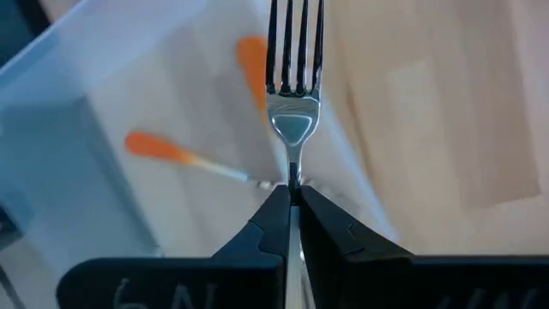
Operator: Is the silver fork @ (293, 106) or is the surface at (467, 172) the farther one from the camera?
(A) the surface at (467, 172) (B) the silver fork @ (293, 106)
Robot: (A) the surface at (467, 172)
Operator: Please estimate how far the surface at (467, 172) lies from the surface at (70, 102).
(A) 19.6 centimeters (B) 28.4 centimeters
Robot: (B) 28.4 centimeters
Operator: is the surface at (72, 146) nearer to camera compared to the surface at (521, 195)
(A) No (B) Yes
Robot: (A) No
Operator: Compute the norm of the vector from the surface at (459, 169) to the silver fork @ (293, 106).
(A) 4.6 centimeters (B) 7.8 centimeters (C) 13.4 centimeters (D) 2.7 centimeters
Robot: (C) 13.4 centimeters
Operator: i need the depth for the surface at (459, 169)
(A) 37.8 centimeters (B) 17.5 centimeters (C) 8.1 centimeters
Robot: (B) 17.5 centimeters
